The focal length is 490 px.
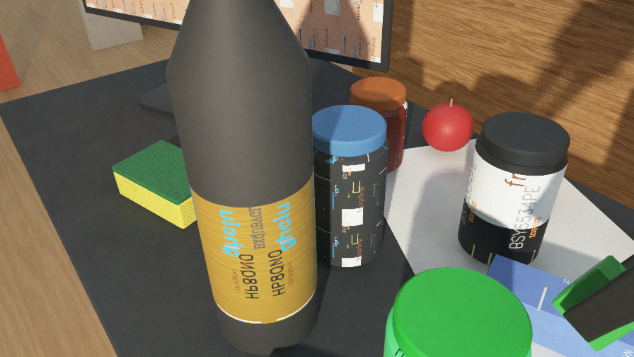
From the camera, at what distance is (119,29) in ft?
8.75

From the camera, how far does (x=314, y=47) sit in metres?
0.64

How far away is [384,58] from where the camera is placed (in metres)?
0.60

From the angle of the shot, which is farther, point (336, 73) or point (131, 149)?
point (336, 73)

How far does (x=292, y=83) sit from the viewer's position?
28.2 cm

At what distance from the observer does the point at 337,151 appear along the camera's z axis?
0.40 m

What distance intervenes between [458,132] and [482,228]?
0.18 m

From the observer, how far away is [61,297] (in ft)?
4.13

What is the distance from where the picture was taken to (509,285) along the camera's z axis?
40.7 cm

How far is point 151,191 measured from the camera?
531 millimetres

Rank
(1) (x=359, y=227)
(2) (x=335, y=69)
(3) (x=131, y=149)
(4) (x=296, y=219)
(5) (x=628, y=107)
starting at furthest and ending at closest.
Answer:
(2) (x=335, y=69) > (5) (x=628, y=107) > (3) (x=131, y=149) > (1) (x=359, y=227) > (4) (x=296, y=219)

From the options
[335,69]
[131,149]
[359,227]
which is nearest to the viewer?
[359,227]

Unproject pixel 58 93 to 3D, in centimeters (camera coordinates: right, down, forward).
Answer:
(-42.6, -14.0, 81.4)

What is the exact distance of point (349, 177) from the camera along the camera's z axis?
0.41 meters

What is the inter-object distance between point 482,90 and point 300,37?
0.45 meters

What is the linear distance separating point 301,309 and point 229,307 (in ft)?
0.18

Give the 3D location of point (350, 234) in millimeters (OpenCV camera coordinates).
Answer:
(31, 51, 449)

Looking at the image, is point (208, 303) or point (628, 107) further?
point (628, 107)

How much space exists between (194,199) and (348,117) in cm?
15.9

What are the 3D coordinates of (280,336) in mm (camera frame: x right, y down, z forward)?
(-29, 126, 394)

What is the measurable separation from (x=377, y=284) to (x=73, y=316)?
1020mm

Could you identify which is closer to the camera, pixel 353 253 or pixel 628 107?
pixel 353 253

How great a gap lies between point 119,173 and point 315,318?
0.938 ft
